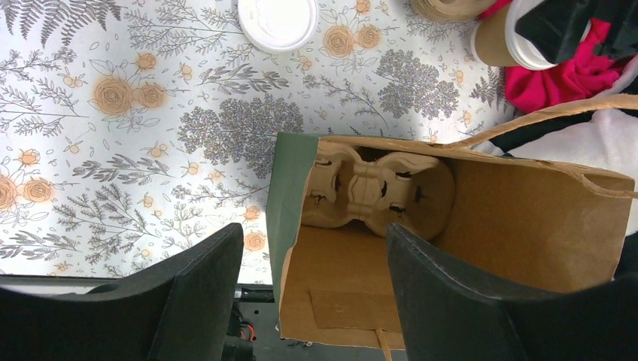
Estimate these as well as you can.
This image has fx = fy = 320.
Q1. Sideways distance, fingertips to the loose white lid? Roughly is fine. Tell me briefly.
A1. 46mm to the left or so.

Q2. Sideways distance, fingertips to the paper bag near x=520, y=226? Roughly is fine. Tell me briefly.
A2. 174mm to the right or so.

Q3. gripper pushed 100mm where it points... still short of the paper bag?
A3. No.

